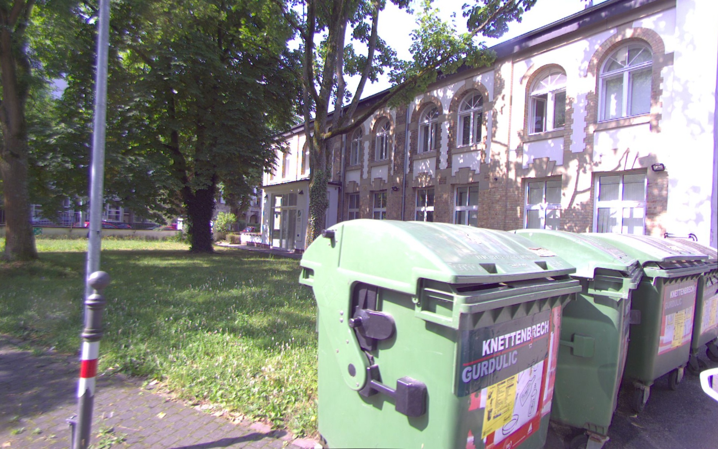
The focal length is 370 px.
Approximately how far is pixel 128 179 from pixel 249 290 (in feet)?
34.5

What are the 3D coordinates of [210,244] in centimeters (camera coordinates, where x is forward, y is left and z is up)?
(1596, 654, -74)

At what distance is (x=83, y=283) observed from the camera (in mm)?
8070

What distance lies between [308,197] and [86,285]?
42.2ft

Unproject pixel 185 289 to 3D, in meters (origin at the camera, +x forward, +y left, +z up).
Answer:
(7.45, 3.56, -1.20)

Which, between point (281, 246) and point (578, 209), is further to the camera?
point (281, 246)

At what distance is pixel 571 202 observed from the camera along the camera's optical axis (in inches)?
451

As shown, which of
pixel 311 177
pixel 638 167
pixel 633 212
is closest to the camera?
pixel 638 167

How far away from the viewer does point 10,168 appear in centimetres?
1249

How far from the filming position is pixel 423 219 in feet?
54.5

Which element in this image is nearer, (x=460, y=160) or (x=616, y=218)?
(x=616, y=218)

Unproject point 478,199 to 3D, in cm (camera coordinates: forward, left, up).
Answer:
(1497, -472, 110)

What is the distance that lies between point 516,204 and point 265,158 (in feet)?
31.8

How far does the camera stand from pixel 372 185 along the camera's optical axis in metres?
19.1

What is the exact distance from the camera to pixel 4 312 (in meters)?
5.35

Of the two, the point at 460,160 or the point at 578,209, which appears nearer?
the point at 578,209

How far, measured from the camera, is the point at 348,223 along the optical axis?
20627 millimetres

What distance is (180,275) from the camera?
9.59m

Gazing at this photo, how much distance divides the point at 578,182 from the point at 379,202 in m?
9.46

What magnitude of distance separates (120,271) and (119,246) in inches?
661

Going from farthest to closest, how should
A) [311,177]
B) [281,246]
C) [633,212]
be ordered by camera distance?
[281,246] → [311,177] → [633,212]

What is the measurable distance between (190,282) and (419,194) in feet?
35.2

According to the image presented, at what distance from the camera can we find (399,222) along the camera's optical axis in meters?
17.3
